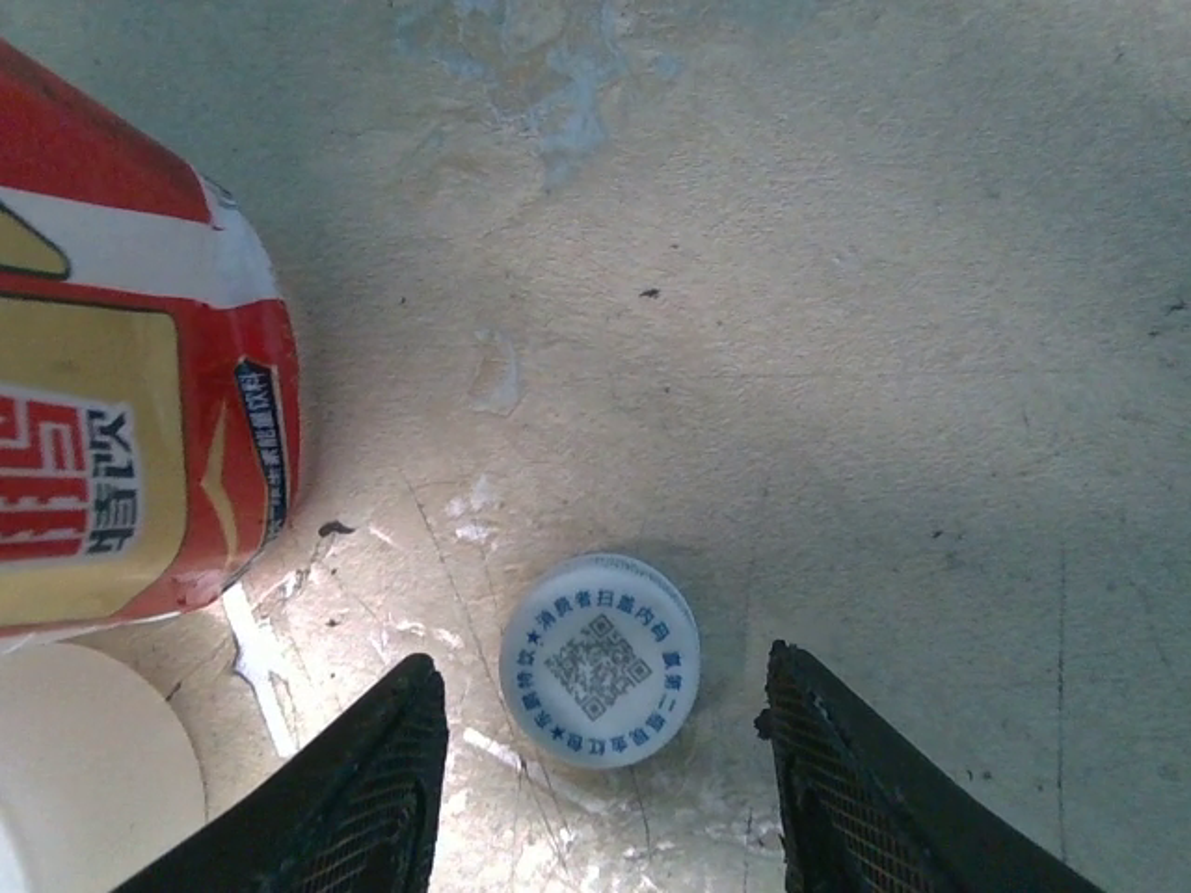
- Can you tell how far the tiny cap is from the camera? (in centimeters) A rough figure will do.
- 11 centimeters
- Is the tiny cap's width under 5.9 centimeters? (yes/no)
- yes
